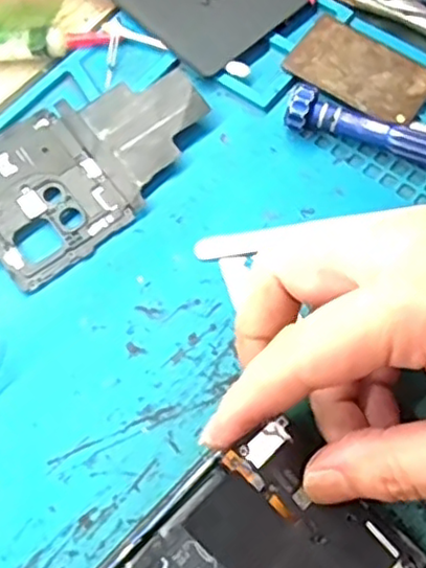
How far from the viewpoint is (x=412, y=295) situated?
17.0 cm

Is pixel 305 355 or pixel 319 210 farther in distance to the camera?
pixel 319 210

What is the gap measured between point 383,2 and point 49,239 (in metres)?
0.18

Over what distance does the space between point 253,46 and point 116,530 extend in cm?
20.8

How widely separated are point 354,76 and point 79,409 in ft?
0.59

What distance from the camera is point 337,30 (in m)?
0.30

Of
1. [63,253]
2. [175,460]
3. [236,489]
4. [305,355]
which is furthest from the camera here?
[63,253]

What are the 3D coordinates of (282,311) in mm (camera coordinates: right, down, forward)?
(22, 8, 215)

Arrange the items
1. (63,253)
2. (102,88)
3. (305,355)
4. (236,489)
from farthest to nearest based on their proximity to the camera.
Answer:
(102,88) > (63,253) > (236,489) > (305,355)

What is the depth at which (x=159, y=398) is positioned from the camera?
0.807ft

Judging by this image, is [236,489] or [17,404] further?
[17,404]

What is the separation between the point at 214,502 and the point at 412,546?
6.3 cm

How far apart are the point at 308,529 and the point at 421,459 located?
0.146 feet

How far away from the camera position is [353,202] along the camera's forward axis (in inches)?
10.77

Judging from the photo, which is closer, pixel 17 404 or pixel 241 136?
pixel 17 404

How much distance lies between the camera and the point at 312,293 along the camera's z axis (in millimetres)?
208

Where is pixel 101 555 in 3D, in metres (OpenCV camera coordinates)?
(-0.036, 0.086, 0.226)

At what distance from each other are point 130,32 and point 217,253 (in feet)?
0.38

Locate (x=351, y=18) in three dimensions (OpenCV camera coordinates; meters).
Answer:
(0.064, -0.123, 0.309)

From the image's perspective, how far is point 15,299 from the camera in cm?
26.2

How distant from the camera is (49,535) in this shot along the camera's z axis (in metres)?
0.23

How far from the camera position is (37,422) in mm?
245

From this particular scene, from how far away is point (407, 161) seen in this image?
278 millimetres
